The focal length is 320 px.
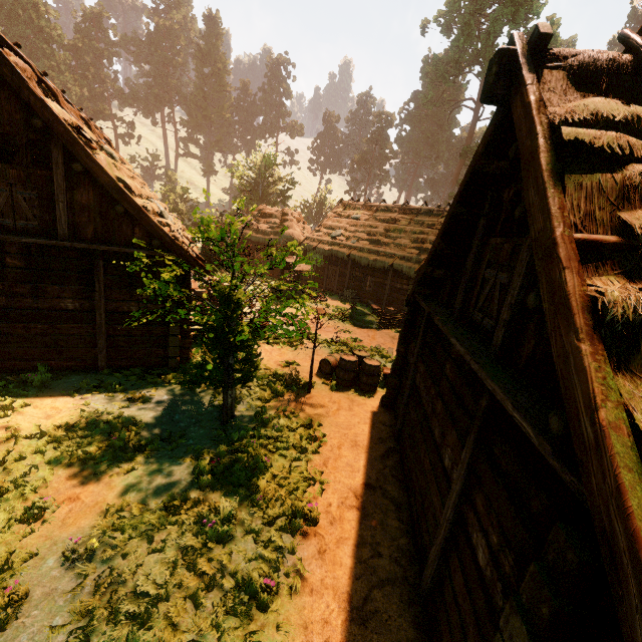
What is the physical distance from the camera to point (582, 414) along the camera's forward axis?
2.15 meters

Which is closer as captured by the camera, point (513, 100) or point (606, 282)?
point (606, 282)

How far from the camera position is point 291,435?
26.6ft

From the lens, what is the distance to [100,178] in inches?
320

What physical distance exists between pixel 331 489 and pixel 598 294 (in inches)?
229

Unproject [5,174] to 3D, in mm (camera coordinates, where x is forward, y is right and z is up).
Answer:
(7848, -7713, 3593)

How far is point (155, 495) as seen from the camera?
5883 millimetres

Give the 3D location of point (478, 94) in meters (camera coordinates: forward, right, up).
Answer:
(50.72, 24.96, 35.74)

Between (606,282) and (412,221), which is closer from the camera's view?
(606,282)

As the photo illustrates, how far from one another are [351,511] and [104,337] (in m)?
8.27

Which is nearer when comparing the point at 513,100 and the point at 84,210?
the point at 513,100

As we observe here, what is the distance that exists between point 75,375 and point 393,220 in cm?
2288

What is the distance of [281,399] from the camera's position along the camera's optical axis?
32.7ft

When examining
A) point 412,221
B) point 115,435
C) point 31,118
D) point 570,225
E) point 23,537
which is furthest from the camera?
point 412,221

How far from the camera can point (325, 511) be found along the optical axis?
6102 mm

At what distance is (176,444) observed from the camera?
7.38 meters

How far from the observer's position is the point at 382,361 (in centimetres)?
1361

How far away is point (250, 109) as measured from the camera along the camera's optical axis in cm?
6519

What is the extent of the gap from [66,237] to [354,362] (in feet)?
29.6

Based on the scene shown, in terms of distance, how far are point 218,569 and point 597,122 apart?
7507mm

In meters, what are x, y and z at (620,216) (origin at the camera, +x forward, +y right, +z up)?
(2.93, 2.74, 0.96)

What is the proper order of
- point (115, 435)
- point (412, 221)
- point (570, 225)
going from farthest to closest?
point (412, 221)
point (115, 435)
point (570, 225)

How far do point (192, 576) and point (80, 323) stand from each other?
25.1 feet
